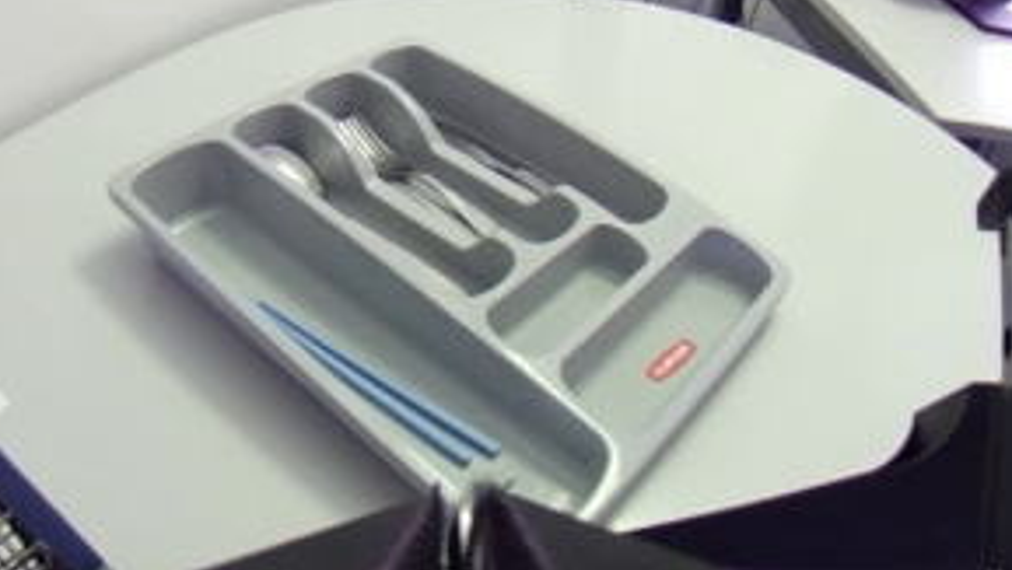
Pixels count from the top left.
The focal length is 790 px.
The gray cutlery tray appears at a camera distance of 44.6 cm.
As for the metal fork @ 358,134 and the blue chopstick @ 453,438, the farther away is the metal fork.
